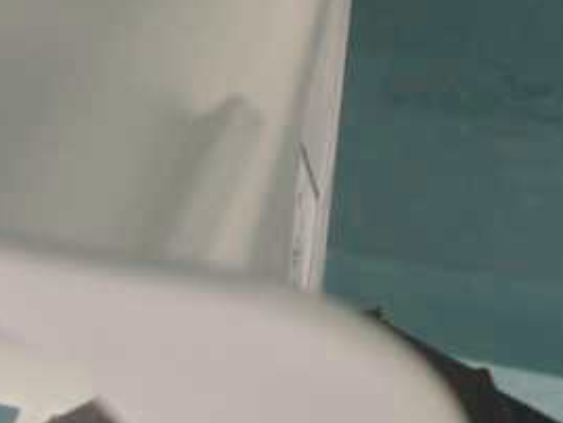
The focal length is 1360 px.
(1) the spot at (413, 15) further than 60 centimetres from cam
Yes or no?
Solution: no
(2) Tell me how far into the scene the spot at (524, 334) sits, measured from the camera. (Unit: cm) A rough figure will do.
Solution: 26 centimetres
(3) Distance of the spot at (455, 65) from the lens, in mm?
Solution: 240 millimetres
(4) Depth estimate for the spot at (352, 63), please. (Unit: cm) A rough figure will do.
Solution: 24 centimetres
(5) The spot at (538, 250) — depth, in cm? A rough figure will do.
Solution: 25 centimetres
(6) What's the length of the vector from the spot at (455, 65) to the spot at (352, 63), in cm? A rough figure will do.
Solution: 2 centimetres
